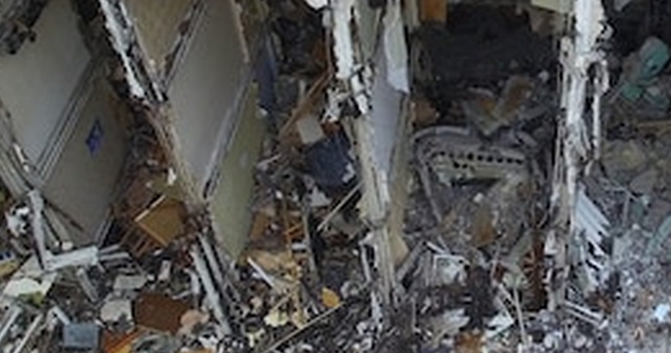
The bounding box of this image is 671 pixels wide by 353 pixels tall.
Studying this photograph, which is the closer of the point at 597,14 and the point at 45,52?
the point at 597,14

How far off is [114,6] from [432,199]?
5.36 m

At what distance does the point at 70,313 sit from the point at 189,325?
5.41ft

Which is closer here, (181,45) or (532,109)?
(181,45)

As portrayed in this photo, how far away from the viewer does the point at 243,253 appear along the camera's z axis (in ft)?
46.9

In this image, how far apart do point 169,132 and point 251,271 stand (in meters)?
2.94

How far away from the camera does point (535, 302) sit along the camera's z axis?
13.3m

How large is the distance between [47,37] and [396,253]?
5174 mm

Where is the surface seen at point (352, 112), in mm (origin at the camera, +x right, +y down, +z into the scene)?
(199, -717, 11252)

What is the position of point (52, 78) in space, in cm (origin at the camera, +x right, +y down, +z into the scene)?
(-353, -127, 1353)

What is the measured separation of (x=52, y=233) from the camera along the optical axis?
14.0 meters

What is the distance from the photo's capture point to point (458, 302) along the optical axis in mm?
13528

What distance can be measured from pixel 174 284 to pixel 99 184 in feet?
5.88

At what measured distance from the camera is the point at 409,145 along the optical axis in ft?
46.5

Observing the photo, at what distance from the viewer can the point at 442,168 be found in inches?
570

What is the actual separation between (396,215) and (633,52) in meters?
4.85

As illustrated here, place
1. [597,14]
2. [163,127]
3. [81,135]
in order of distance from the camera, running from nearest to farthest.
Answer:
[597,14], [163,127], [81,135]

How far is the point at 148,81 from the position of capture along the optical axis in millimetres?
11592

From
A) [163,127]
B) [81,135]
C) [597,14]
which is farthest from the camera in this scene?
[81,135]

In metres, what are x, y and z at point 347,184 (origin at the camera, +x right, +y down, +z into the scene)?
(0.19, 0.11, 14.62)

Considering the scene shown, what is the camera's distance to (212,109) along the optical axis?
13.3m

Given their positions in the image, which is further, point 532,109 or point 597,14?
point 532,109

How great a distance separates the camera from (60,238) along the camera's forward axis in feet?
46.4
